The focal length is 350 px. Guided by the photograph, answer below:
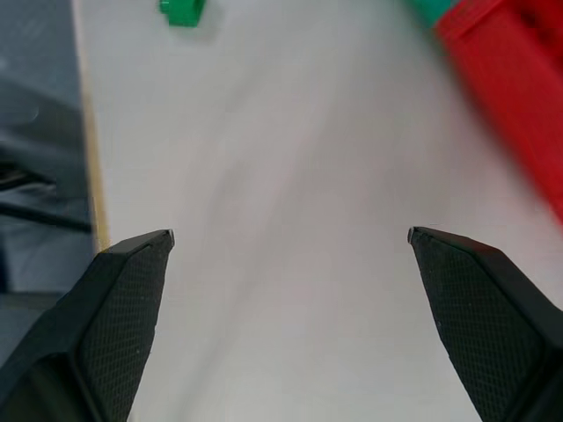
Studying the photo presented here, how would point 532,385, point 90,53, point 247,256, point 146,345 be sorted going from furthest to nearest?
point 90,53 > point 247,256 > point 146,345 > point 532,385

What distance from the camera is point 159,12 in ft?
0.746

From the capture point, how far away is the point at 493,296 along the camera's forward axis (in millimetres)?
67

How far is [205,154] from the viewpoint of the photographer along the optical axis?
0.188 metres

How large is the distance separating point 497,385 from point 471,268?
0.022m

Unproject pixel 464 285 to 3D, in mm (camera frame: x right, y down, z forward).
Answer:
(41, 17, 76)

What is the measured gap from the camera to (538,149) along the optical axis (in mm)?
149

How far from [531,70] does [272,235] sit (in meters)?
0.132

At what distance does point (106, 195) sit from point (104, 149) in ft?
0.098

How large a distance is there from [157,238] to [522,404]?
85 mm

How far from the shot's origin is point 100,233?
0.174 metres

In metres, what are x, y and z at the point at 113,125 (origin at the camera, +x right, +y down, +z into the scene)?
(-0.094, -0.049, 0.198)

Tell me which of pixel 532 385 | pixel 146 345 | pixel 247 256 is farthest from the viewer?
pixel 247 256

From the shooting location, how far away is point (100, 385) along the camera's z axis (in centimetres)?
6.0

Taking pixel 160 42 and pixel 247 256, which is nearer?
pixel 247 256

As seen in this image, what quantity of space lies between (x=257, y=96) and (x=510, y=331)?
172mm

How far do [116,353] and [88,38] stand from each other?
0.746 feet

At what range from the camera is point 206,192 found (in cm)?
17.8

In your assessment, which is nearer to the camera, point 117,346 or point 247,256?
point 117,346

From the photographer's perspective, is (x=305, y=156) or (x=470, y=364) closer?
(x=470, y=364)

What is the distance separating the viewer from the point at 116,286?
0.218ft

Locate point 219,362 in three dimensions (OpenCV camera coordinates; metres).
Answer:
(-0.024, 0.062, 0.141)

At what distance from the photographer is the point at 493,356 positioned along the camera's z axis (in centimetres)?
6.7
